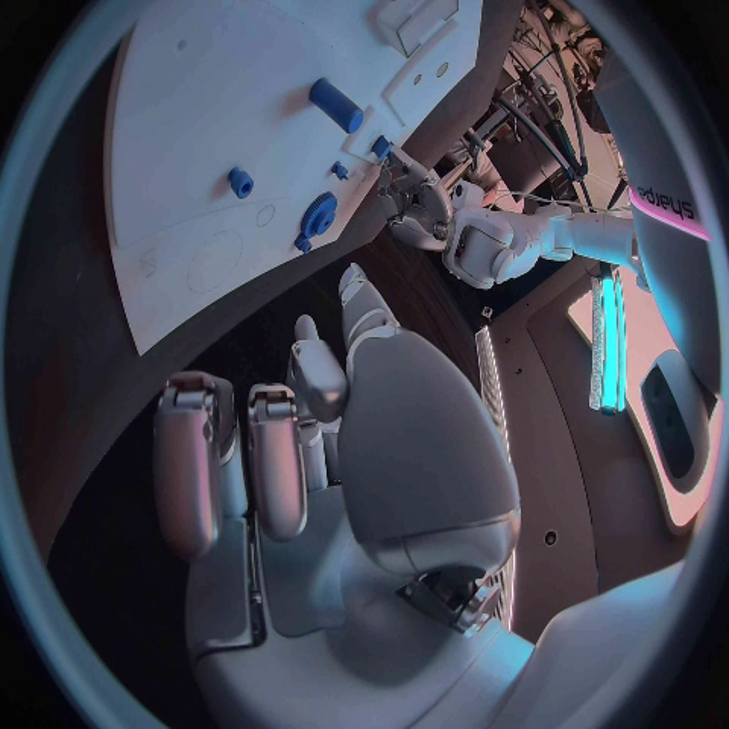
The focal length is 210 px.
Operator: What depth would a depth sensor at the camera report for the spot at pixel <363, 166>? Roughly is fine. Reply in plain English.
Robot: About 255 mm.
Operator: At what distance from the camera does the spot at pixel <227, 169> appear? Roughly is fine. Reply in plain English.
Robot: That's 95 mm.
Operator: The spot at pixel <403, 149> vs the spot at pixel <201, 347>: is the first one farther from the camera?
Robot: yes
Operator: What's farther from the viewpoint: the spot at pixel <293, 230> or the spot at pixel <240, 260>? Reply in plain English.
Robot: The farther one is the spot at pixel <293, 230>.
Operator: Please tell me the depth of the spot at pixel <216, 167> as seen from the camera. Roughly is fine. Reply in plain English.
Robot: 87 mm or so.
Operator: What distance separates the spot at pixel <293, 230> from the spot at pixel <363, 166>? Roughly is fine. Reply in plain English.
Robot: I'd say 132 mm.
